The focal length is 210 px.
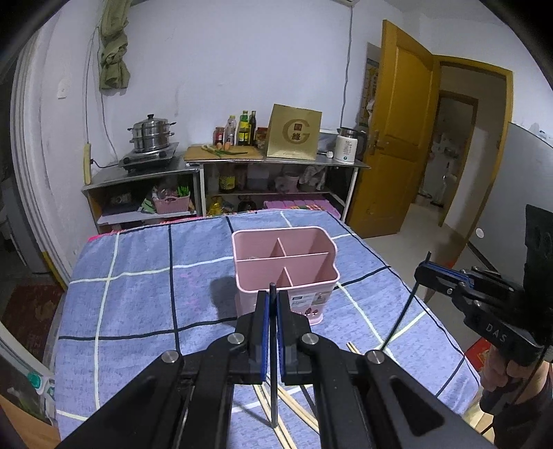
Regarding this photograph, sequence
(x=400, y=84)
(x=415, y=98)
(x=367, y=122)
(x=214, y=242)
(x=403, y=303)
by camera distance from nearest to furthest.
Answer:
(x=403, y=303) < (x=214, y=242) < (x=400, y=84) < (x=415, y=98) < (x=367, y=122)

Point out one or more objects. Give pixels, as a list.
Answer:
- thin black chopstick [272,345]

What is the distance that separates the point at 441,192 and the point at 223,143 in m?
3.933

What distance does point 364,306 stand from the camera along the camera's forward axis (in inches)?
15.02

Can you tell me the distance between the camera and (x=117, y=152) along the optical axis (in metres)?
1.154

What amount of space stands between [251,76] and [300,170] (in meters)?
0.831

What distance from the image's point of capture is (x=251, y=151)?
1.196 metres

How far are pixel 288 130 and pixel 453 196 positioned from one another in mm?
2699

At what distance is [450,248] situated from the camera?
194.7 centimetres

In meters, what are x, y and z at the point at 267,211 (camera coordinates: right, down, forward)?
(-0.019, -0.090, 0.626)

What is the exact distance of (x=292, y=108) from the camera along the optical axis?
0.986m

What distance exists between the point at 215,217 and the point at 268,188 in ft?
3.498

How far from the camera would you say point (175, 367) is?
0.060 m

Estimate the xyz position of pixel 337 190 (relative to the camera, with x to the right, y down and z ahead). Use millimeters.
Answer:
(522, -422, 1649)

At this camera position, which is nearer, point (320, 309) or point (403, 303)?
point (320, 309)

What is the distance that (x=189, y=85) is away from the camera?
1.081 meters

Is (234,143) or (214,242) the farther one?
(234,143)

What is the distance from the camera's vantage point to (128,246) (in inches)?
17.44
